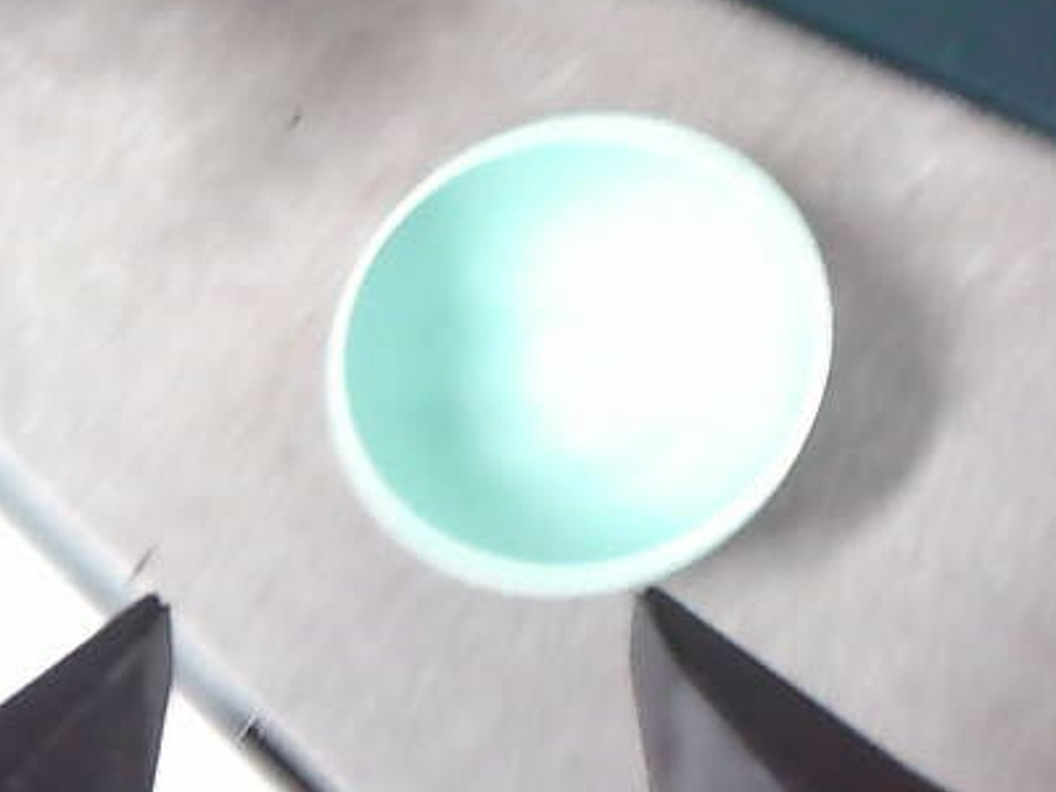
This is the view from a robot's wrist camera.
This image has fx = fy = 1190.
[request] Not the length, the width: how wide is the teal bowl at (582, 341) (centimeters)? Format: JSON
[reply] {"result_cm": 12.5}
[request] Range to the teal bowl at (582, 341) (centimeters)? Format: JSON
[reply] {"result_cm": 34.1}
